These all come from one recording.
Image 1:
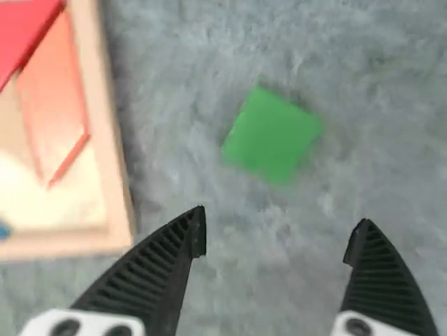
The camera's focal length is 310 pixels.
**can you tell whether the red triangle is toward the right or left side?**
left

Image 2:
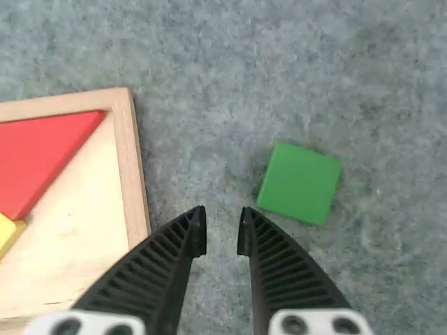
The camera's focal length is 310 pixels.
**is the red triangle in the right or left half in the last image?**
left

